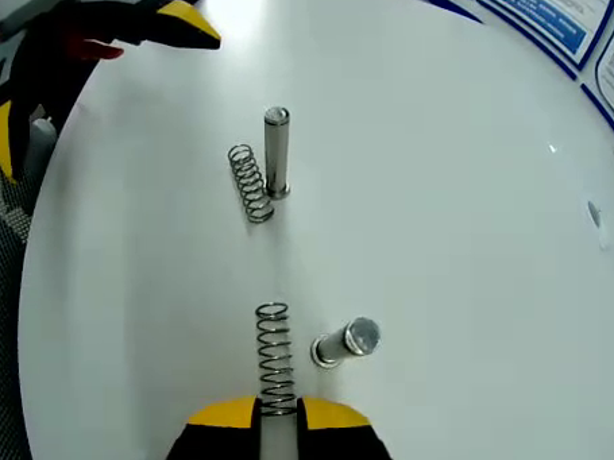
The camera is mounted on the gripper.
[request] Figure out whether point x=451, y=230 or the gripped spring @ x=273, y=343 is nearer the camera.
[reply] The gripped spring @ x=273, y=343.
[request] The gripped spring @ x=273, y=343 is how far from point x=490, y=165 (millimetres)? Write numbers in words.
[reply] Two hundred thirty-seven millimetres.
[request] how far away is point x=51, y=344 from the camera in this shot
Answer in millimetres. Write numbers in words.
[reply] One hundred nine millimetres.
[request] Depth reading at point x=112, y=325 (millimetres)? Write numbers in words.
[reply] One hundred twenty-three millimetres.
